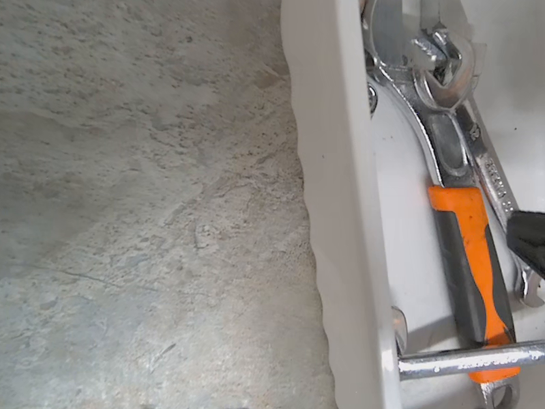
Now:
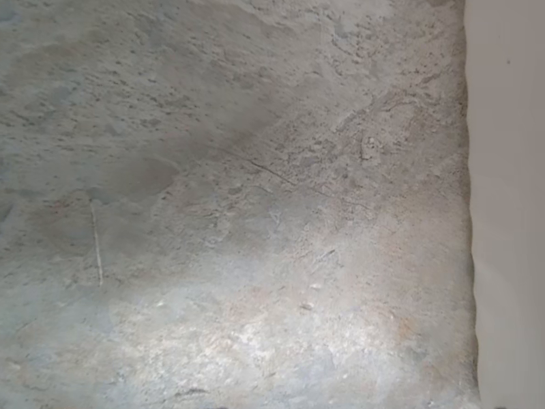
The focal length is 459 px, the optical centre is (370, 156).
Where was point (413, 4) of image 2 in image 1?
[239, 88]
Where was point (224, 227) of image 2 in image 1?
[39, 345]
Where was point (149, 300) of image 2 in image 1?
out of view
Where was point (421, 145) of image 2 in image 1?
[262, 224]
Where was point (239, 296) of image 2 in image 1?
out of view
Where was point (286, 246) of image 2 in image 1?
[117, 351]
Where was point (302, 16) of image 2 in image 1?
[111, 113]
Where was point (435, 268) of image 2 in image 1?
[289, 339]
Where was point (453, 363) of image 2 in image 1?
out of view
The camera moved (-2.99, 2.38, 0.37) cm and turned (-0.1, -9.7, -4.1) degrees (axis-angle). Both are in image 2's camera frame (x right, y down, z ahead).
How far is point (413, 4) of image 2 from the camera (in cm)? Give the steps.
In image 1: (239, 88)
Lens distortion: small, but non-square pixels can throw off triangulation
Depth by eye ≈ 15.3 cm
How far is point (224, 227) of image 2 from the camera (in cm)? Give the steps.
In image 1: (39, 345)
Lens distortion: small, but non-square pixels can throw off triangulation
Depth by eye ≈ 14.2 cm
